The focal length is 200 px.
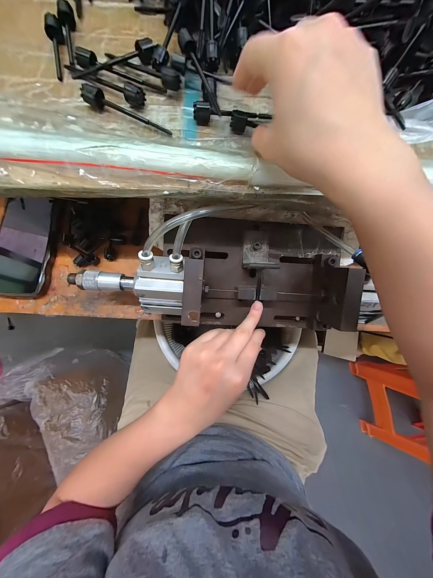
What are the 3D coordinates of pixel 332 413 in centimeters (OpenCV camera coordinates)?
(62.9, 67.2, 106.8)

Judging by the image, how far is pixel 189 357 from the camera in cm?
19.6

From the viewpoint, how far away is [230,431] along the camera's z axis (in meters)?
0.345

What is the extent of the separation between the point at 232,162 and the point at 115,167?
10.4 cm

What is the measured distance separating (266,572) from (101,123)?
1.400 ft

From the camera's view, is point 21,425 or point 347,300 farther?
point 21,425

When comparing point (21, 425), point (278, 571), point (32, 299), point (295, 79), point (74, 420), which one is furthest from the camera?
point (21, 425)

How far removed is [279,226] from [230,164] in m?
0.125

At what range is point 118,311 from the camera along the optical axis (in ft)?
0.967

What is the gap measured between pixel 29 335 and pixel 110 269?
0.976 metres

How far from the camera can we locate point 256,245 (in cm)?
26.1

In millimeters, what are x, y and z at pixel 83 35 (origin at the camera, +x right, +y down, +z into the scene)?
(-141, -268, 209)

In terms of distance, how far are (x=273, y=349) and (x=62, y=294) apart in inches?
17.55

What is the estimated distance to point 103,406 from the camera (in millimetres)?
542

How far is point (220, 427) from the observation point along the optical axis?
356 mm

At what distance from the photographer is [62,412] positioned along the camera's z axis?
0.509m

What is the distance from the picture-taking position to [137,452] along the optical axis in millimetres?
213

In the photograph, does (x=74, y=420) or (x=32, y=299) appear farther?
(x=74, y=420)

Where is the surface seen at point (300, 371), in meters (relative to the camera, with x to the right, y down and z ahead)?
(0.198, 0.196, 0.469)

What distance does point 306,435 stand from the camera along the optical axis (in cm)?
39.5

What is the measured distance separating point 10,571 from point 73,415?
1.384 ft

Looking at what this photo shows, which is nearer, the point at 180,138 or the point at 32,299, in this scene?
the point at 180,138

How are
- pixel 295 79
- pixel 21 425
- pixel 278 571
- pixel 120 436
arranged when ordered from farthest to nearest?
pixel 21 425
pixel 120 436
pixel 278 571
pixel 295 79
